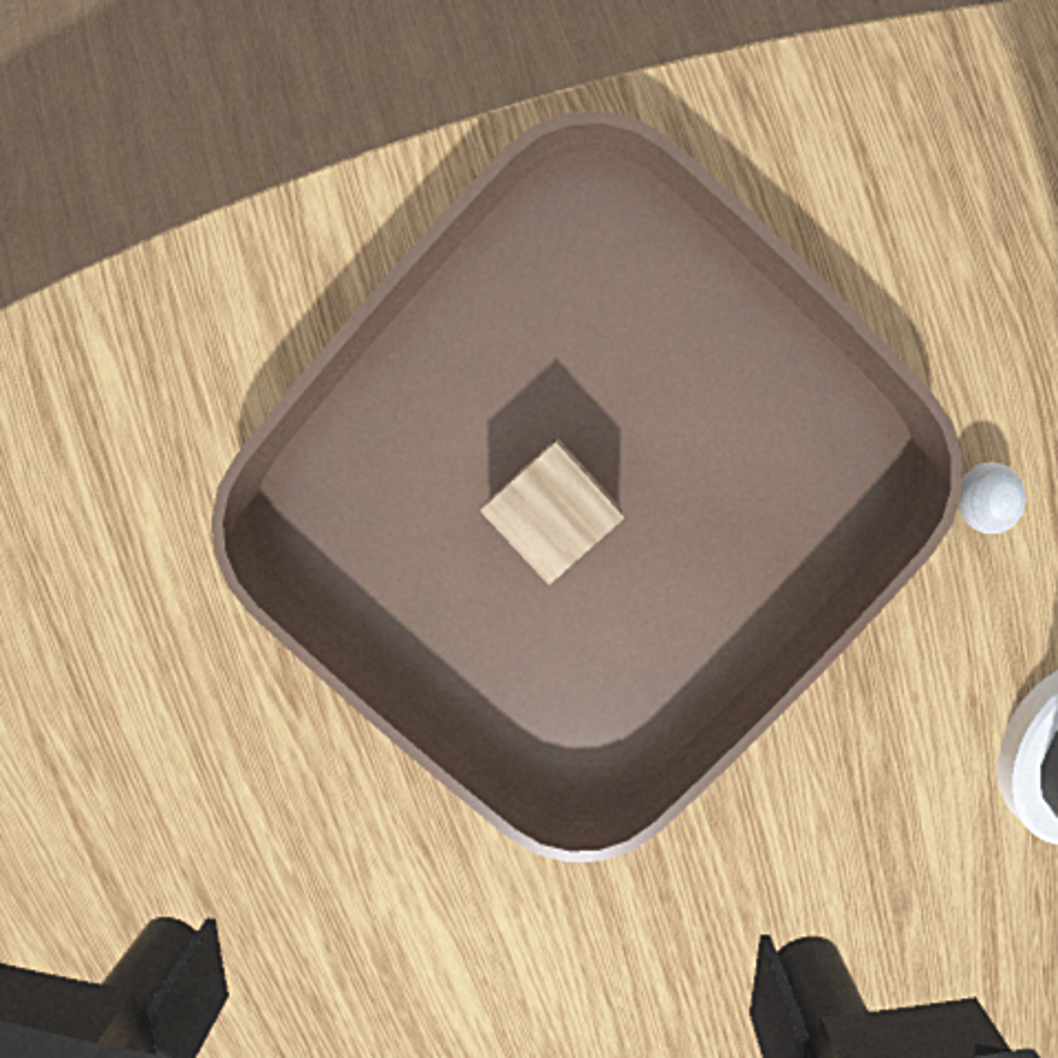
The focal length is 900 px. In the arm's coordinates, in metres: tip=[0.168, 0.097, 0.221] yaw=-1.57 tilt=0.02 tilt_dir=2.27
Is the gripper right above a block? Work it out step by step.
Block: at (552, 512)
Going straight down, the gripper lands at: (540, 597)
Offset right in the picture ~ 0.005 m
Offset up in the picture ~ 0.041 m
Picture right, in the arm's axes = (cos(yaw), sin(yaw)) = (cos(-1.57), sin(-1.57)) = (0.001, -1.000)
Picture up, in the arm's axes = (-sin(yaw), cos(yaw)) = (1.000, 0.001)
Move = offset right * picture right + offset up * picture up = 0.005 * (0.001, -1.000) + 0.041 * (1.000, 0.001) = (0.041, -0.005) m
Target = tip + move = (0.168, 0.097) + (0.041, -0.005) = (0.209, 0.092) m
Distance to move = sqrt(0.041**2 + (-0.005)**2) = 0.041 m
Lined up (within 0.02 m)? 0.041 >= 0.02, so no
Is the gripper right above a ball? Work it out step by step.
Ball: at (992, 499)
Going straight down, the gripper lands at: (540, 597)
Offset right in the picture ~ 0.185 m
Offset up in the picture ~ 0.047 m
Picture right, in the arm's axes = (cos(yaw), sin(yaw)) = (cos(-1.57), sin(-1.57)) = (0.001, -1.000)
Picture up, in the arm's axes = (-sin(yaw), cos(yaw)) = (1.000, 0.001)
Move = offset right * picture right + offset up * picture up = 0.185 * (0.001, -1.000) + 0.047 * (1.000, 0.001) = (0.047, -0.185) m
Target = tip + move = (0.168, 0.097) + (0.047, -0.185) = (0.215, -0.088) m
Distance to move = sqrt(0.047**2 + (-0.185)**2) = 0.191 m
Lined up (within 0.02 m)? 0.191 >= 0.02, so no
